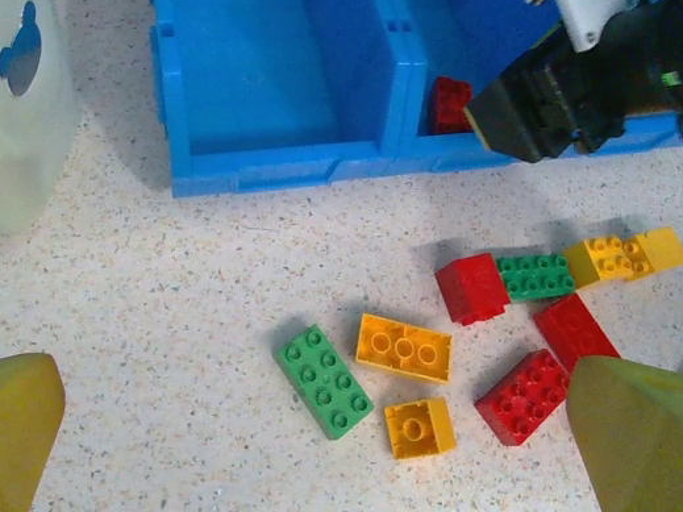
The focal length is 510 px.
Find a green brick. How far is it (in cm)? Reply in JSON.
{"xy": [309, 361], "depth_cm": 32.1}
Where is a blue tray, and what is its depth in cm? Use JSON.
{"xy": [315, 1], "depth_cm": 44.7}
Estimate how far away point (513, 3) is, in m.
0.430
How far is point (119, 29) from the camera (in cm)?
42.3
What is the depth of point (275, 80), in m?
0.430
